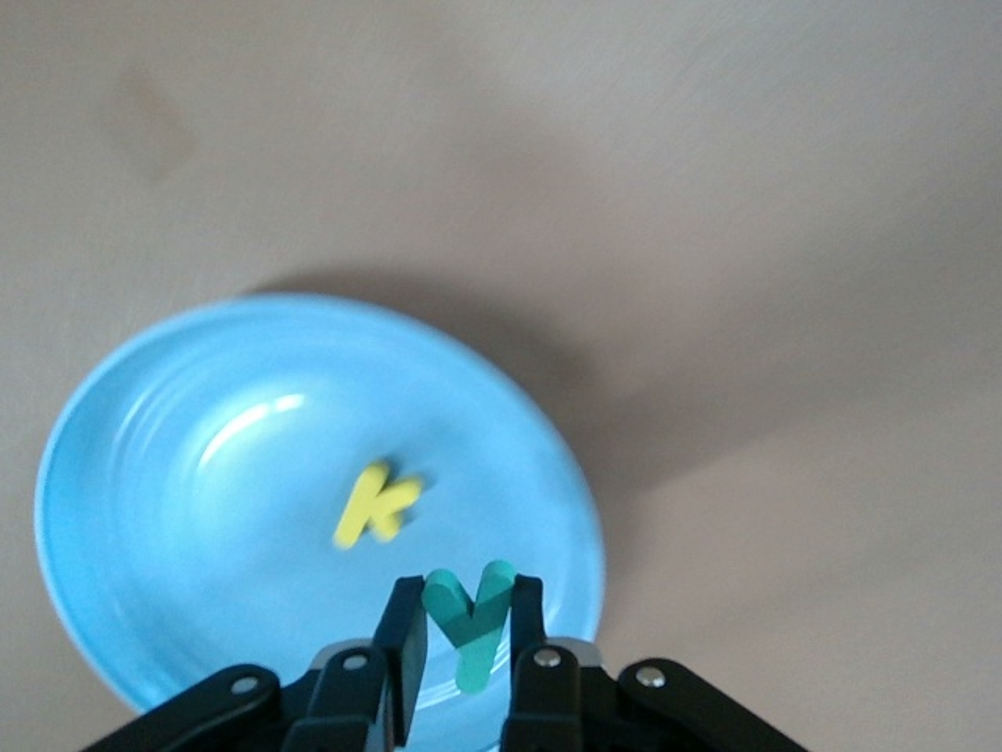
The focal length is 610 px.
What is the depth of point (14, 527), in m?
0.238
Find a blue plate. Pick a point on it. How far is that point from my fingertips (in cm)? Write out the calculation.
Where the fingertips would meet: at (467, 612), depth ~ 16.4 cm
Blue plate: at (207, 455), depth ~ 21.7 cm
Ahead = object depth - fingertip depth = 21.7 - 16.4 = 5.3 cm
Right of the fingertips ~ -9.7 cm
Down from the fingertips ~ -3.6 cm
Distance = sqrt(ahead**2 + right**2 + down**2) = sqrt(5.3**2 + (-9.7)**2 + (-3.6)**2) = 11.6 cm
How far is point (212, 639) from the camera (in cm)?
24.0
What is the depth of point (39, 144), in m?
0.193
